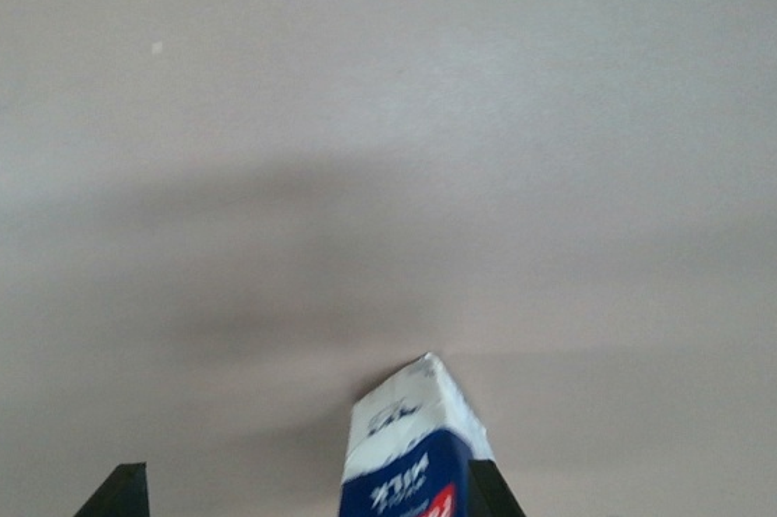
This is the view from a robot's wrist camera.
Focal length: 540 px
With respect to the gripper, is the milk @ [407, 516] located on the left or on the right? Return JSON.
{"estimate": "right"}

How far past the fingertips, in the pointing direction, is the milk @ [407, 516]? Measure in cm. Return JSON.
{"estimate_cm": 7.3}

